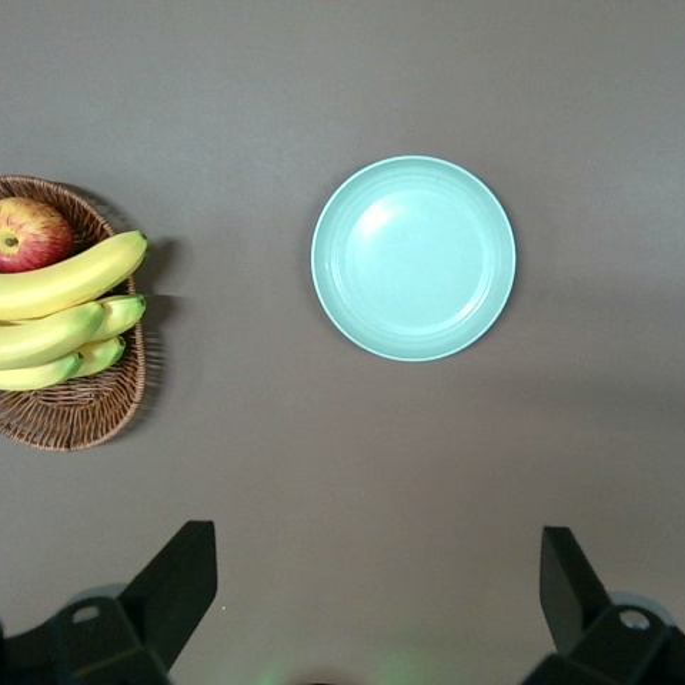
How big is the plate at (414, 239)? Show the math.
Actual size ≈ 19.8 cm
Edges: (413, 156), (413, 360)
Size in the image = 360 − 156 = 204 px
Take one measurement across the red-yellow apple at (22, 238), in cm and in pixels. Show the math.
Actual size ≈ 6.4 cm
Edges: (22, 199), (22, 270)
Size in the image = 270 − 199 = 71 px
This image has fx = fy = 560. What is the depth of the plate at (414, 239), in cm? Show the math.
Distance from the camera = focal length × actual size ÷ size in the image = 560 × 19.8 ÷ 204 = 54.4 cm
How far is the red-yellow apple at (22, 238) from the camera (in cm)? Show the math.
Distance from the camera = focal length × actual size ÷ size in the image = 560 × 6.4 ÷ 71 = 50.5 cm
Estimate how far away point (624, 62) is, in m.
0.518
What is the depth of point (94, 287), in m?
0.499
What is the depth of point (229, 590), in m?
0.654
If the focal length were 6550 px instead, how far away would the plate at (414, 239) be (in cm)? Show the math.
Distance from the camera = focal length × actual size ÷ size in the image = 6550 × 19.8 ÷ 204 = 635.7 cm
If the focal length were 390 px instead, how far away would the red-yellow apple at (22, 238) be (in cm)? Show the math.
Distance from the camera = focal length × actual size ÷ size in the image = 390 × 6.4 ÷ 71 = 35.2 cm
